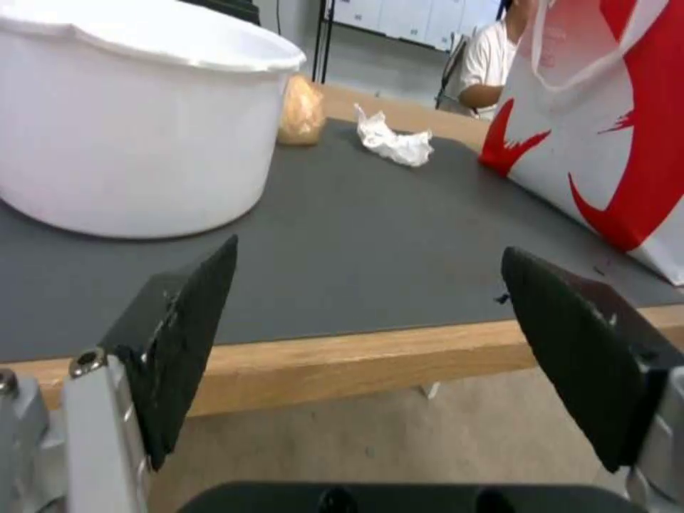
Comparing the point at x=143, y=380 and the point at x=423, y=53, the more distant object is the point at x=423, y=53.
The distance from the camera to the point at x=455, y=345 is 21.3 cm.
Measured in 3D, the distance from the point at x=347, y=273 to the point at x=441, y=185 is 23.3 cm.
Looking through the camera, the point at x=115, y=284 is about 18.7 cm away.
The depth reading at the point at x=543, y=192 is 46.6 cm.
